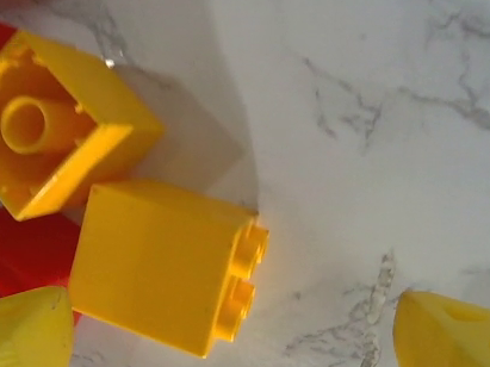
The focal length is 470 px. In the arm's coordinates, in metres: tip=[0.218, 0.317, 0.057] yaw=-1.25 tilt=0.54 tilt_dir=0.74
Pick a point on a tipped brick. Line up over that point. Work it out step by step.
Tipped brick: at (166, 261)
Spot straight below the gripper: (271, 267)
Gap right in the picture ~ -0.019 m
Gap up in the picture ~ 0.007 m
Picture right, in the arm's axes = (cos(yaw), sin(yaw)) = (cos(-1.25), sin(-1.25)) = (0.315, -0.949)
Picture up, in the arm's axes = (-sin(yaw), cos(yaw)) = (0.949, 0.315)
Move = gap right * picture right + gap up * picture up = -0.019 * (0.315, -0.949) + 0.007 * (0.949, 0.315) = (0.001, 0.020) m
Goal = tip + move = (0.218, 0.317) + (0.001, 0.020) = (0.219, 0.337) m
Distance to move = sqrt(0.001**2 + 0.020**2) = 0.02002 m
Lined up before moving (within 0.02 m)? 0.02002 >= 0.02, so no
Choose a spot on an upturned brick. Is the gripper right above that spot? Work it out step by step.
Upturned brick: at (41, 124)
Spot straight below the gripper: (271, 267)
Gap right in the picture ~ -0.049 m
Gap up in the picture ~ 0.039 m
Picture right, in the arm's axes = (cos(yaw), sin(yaw)) = (cos(-1.25), sin(-1.25)) = (0.315, -0.949)
Picture up, in the arm's axes = (-sin(yaw), cos(yaw)) = (0.949, 0.315)
Move = gap right * picture right + gap up * picture up = -0.049 * (0.315, -0.949) + 0.039 * (0.949, 0.315) = (0.022, 0.059) m
Goal = tip + move = (0.218, 0.317) + (0.022, 0.059) = (0.240, 0.376) m
Distance to move = sqrt(0.022**2 + 0.059**2) = 0.063 m
Lined up (within 0.02 m)? 0.063 >= 0.02, so no
